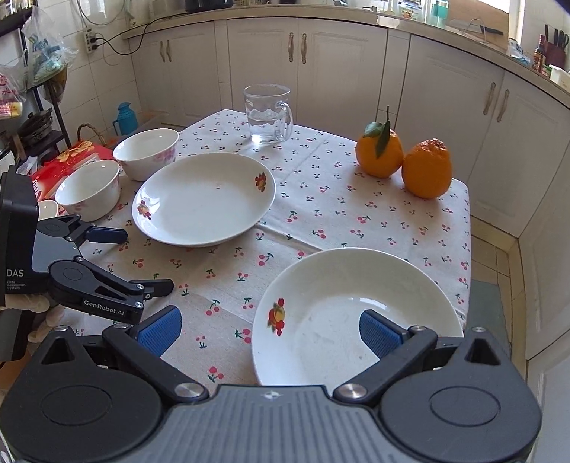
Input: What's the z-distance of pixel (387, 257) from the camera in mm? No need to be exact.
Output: 250 mm
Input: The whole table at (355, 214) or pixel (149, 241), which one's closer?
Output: pixel (149, 241)
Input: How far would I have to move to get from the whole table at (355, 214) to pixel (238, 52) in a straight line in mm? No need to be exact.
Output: 1172 mm
